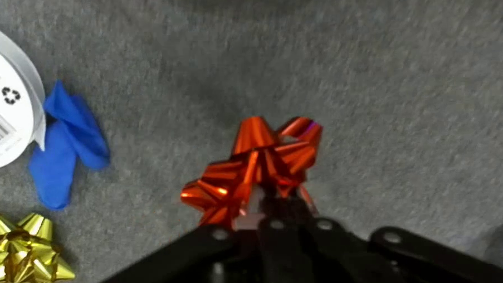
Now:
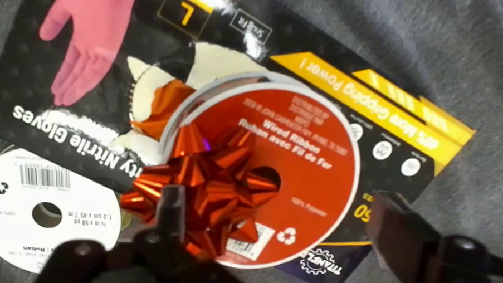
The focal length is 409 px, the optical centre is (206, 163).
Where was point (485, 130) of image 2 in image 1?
out of view
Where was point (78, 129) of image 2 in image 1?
out of view
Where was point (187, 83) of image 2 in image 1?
out of view
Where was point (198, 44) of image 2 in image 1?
out of view
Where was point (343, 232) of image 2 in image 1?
out of view
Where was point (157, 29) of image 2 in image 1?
out of view
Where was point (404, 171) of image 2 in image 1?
out of view
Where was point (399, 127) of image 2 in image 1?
out of view
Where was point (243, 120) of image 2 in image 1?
out of view
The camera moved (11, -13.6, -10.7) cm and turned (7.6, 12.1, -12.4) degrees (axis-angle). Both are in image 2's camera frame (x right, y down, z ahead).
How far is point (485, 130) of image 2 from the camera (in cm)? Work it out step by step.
Same point in image 1: out of view, so can't triangulate
Depth by eye ~ 28.7 cm
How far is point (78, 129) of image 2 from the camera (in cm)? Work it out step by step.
Same point in image 1: out of view, so can't triangulate
Depth by eye ~ 21.7 cm
